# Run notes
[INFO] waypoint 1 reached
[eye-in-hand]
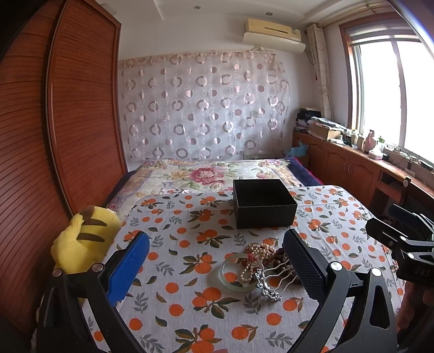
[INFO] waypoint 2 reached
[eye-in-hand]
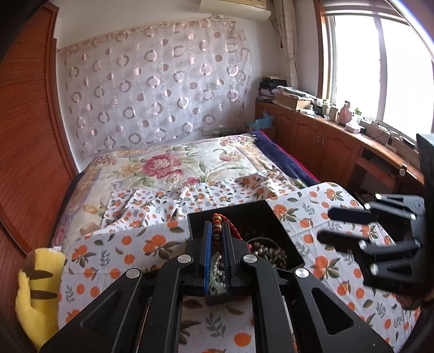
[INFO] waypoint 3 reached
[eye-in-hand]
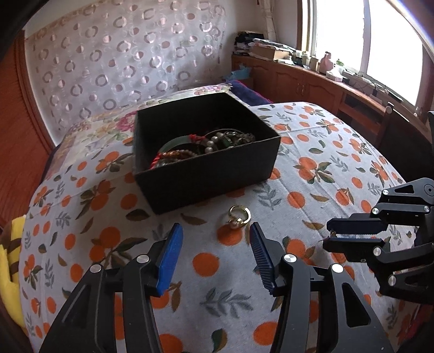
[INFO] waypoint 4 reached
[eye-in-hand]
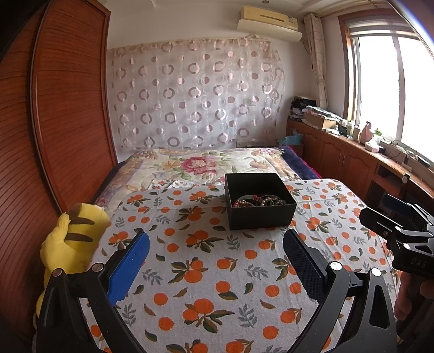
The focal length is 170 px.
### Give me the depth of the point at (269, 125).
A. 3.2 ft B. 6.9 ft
B.

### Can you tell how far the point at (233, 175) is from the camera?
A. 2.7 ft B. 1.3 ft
B.

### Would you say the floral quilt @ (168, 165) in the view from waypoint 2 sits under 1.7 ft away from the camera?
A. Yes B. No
B.

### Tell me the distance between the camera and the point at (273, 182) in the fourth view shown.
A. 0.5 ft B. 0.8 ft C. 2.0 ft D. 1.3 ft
D.

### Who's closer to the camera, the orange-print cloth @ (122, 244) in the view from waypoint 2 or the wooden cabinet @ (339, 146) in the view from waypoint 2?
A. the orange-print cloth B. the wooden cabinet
A.

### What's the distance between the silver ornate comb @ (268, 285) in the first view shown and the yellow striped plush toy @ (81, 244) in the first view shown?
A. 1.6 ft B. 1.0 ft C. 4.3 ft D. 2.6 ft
A.

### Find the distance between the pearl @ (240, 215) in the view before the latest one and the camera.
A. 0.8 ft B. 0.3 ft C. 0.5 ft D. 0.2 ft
C.

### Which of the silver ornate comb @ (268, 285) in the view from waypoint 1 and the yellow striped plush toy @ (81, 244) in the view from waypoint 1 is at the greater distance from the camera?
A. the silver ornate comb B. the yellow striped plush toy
B.

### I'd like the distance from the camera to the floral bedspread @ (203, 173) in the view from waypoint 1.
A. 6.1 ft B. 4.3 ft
B.

